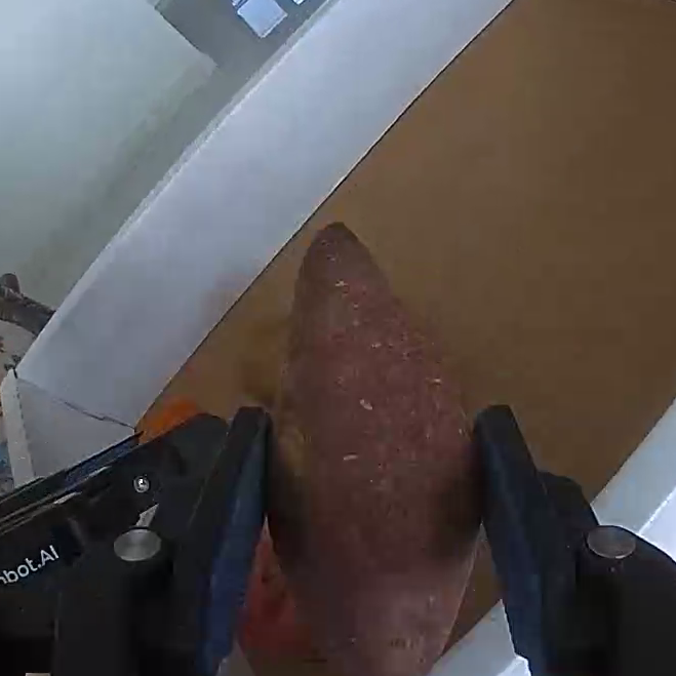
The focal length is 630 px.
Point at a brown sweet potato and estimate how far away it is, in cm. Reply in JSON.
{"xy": [373, 485], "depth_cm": 9.8}
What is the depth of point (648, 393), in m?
0.235
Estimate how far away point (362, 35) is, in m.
0.370
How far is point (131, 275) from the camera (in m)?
0.355
